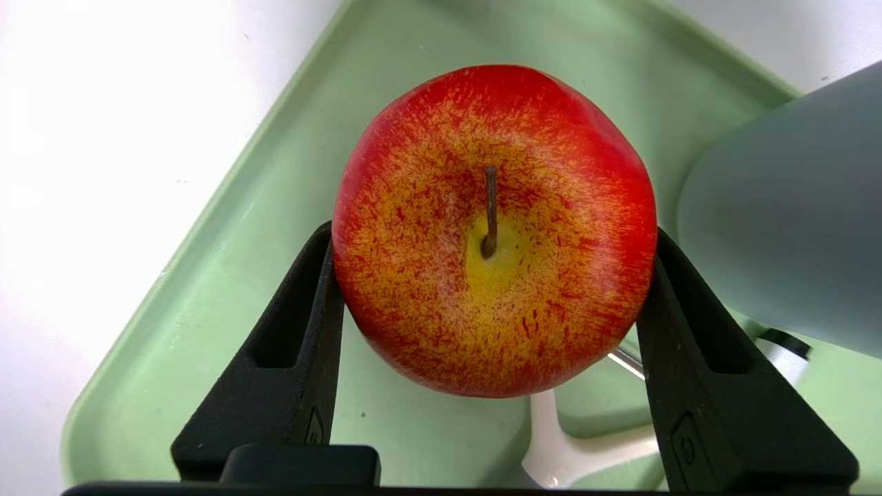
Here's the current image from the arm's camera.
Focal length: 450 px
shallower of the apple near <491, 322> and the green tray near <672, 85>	apple
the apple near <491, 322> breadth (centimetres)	7
